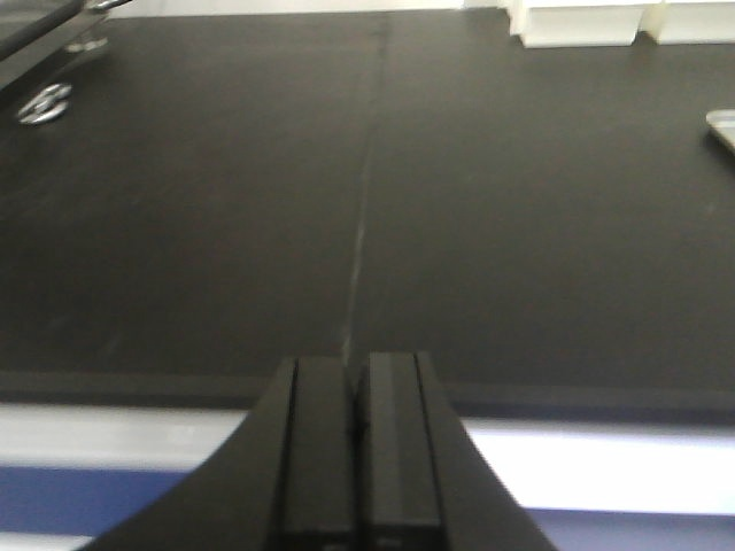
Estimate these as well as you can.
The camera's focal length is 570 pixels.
Give me the range from the camera to the surface at [655, 327].
A) 12.2 inches
B) 3.1 inches
C) 24.3 inches
D) 6.1 inches
-> A
What's the distance to the surface at [126, 155] from the camera position?
A) 41.7 inches
B) 20.1 inches
-> B
Which has the lower depth value, the surface at [538, 238] or the surface at [269, 455]?
A) the surface at [538, 238]
B) the surface at [269, 455]
-> B
How far is the surface at [430, 450] away from the surface at [269, 455]?
A) 0.5 inches
B) 1.0 inches
-> B
Estimate the camera's range to the surface at [641, 316].
A) 12.5 inches
B) 2.7 inches
C) 27.0 inches
D) 5.7 inches
-> A
Determine the distance from the surface at [126, 155] to the surface at [641, 316].
A) 16.9 inches
B) 34.2 inches
C) 69.5 inches
-> A
What is the direct line distance between the surface at [538, 238] and the surface at [261, 467]?
A) 13.1 inches
B) 28.5 inches
-> A
So how far away from us is the surface at [261, 467] in this picture?
A) 3.1 inches
B) 1.9 inches
C) 5.2 inches
-> A
